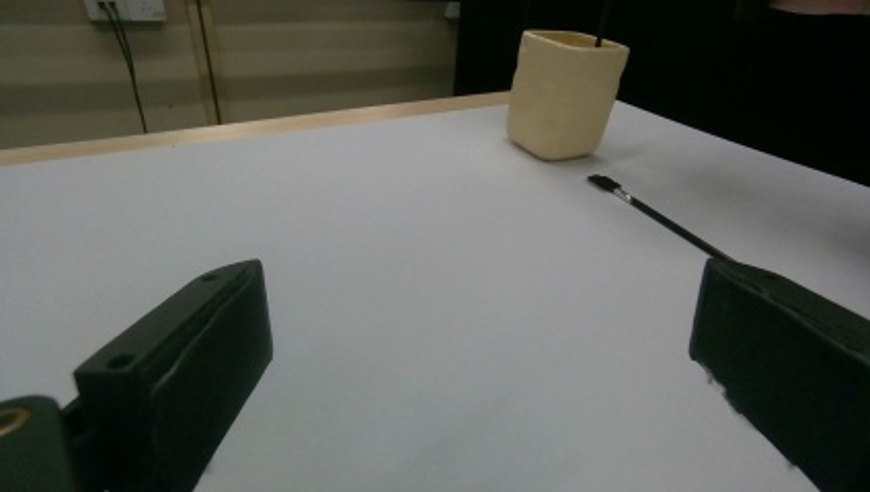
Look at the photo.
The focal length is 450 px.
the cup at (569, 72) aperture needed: 9.6 centimetres
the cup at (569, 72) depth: 40.0 centimetres
